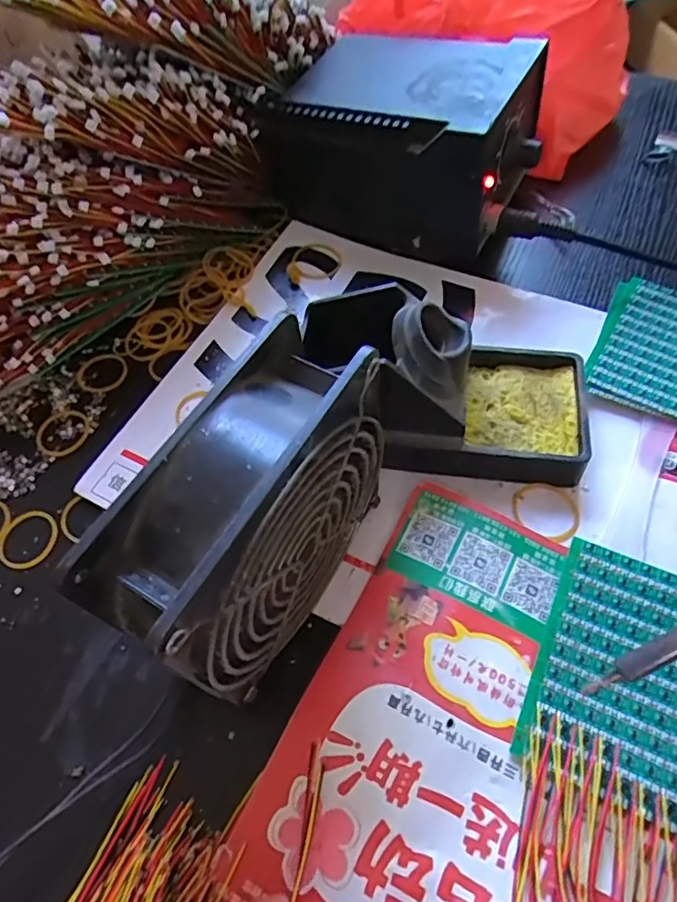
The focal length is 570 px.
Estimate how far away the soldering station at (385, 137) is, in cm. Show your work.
Edges: (260, 152), (541, 152)
Physical size ≈ 19.2 cm
Size in pixels = 541 - 260 = 281 px
Depth = focal length · physical size / size in pixels = 570 · 19.2 / 281 = 38.9 cm
